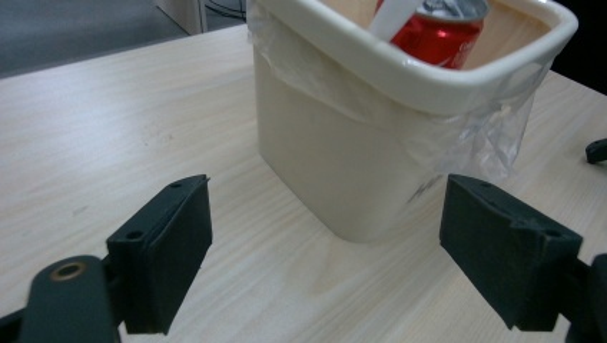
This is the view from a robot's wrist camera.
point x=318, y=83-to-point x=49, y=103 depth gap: 13 cm
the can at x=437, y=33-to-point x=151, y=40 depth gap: 141 cm
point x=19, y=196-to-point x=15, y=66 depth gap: 107 cm
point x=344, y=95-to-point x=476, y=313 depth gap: 6 cm
